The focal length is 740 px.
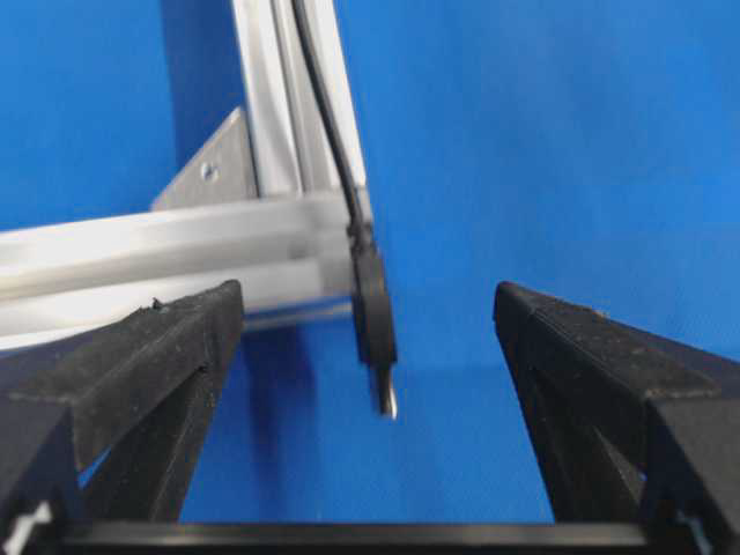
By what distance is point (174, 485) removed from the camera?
122 mm

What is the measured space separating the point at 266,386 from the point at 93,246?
0.203 feet

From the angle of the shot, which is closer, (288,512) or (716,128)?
(288,512)

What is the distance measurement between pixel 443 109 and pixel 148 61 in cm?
9.8

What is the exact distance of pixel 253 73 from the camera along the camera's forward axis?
0.211 metres

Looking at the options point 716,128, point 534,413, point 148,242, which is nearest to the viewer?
point 534,413

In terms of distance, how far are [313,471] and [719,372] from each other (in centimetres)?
13.6

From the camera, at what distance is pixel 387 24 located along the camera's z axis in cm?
25.2

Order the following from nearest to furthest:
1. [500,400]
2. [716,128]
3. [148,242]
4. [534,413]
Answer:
1. [534,413]
2. [148,242]
3. [500,400]
4. [716,128]

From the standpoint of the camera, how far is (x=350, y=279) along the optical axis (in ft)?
0.638

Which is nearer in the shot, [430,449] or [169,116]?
[430,449]

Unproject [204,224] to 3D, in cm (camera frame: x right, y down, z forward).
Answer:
(-4.1, -1.3, 19.7)

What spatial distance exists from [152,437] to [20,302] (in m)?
0.086

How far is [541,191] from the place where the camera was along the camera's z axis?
0.789 ft

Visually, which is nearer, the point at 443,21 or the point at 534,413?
the point at 534,413

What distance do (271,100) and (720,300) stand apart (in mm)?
155

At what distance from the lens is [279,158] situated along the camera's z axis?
0.204 m

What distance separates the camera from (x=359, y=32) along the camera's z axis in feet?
0.821

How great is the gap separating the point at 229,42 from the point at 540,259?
0.124m

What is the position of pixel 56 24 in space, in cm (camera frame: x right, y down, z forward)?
(-9.8, -8.1, 23.8)

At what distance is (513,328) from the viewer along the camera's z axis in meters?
0.144

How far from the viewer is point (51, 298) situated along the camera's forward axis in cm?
18.9

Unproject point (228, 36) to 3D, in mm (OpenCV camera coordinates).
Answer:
(-43, -78, 244)
